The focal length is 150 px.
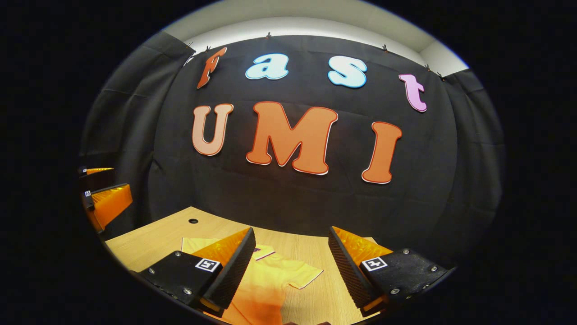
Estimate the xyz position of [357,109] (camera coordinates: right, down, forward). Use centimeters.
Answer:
(28.7, -27.4, 51.5)

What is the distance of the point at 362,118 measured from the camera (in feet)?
1.70

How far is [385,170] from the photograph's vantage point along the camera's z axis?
1.754 feet

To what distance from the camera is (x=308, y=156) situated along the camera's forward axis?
1.858ft

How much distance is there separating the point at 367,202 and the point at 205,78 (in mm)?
1117

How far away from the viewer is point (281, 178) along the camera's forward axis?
59.6cm

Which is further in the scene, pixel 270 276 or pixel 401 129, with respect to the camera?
pixel 401 129

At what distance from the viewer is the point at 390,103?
489 millimetres

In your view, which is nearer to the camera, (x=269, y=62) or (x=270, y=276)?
(x=270, y=276)

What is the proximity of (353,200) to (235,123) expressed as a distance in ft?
2.11

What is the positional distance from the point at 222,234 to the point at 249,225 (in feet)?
0.55

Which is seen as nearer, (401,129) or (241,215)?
(401,129)

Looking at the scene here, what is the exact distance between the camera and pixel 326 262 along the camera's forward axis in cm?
41.1

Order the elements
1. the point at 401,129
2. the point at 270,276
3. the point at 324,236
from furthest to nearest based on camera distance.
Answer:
1. the point at 324,236
2. the point at 401,129
3. the point at 270,276

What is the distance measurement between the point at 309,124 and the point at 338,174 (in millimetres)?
254

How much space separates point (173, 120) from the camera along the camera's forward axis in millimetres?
584

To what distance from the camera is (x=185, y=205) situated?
65.7cm

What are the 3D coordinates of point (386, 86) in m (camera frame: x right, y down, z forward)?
(0.474, -0.441, 0.478)

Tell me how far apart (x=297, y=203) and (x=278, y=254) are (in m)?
0.26

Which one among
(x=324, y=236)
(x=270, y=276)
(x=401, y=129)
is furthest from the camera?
(x=324, y=236)

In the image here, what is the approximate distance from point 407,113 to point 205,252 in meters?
0.83

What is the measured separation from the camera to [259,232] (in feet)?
1.96

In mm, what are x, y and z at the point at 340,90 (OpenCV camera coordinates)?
(218, -366, 515)
